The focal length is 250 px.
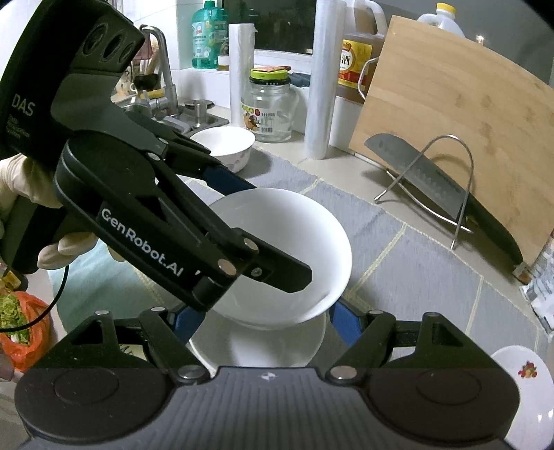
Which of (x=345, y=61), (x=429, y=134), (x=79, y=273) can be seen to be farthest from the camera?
(x=345, y=61)

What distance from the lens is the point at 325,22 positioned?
0.282 metres

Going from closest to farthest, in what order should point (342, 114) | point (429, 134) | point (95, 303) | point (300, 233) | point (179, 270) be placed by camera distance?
point (179, 270) < point (300, 233) < point (95, 303) < point (429, 134) < point (342, 114)

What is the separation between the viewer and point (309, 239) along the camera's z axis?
17.0cm

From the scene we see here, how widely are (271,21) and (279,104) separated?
0.369 metres

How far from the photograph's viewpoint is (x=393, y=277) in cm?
27.6

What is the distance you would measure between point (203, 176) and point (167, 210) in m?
0.107

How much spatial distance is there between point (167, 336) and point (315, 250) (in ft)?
0.375

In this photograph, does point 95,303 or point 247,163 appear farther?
point 247,163

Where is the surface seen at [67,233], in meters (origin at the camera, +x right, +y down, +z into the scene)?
(-0.127, -0.002, 0.127)

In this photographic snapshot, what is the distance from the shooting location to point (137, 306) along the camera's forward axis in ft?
0.790

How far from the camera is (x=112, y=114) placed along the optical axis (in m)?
0.116

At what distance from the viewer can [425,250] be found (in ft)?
1.005

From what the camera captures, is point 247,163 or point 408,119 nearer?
point 408,119

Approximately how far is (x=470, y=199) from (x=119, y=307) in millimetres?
445

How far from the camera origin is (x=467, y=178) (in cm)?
26.8

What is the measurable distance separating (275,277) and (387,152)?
310mm

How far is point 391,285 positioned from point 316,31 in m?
0.381

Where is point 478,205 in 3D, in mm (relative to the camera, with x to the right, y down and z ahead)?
(277, -41, 254)

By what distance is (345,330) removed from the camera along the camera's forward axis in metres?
0.108

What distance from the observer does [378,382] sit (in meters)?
0.049

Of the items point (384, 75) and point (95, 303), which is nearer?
point (95, 303)

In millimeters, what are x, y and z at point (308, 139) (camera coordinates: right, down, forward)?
(73, -175, 441)
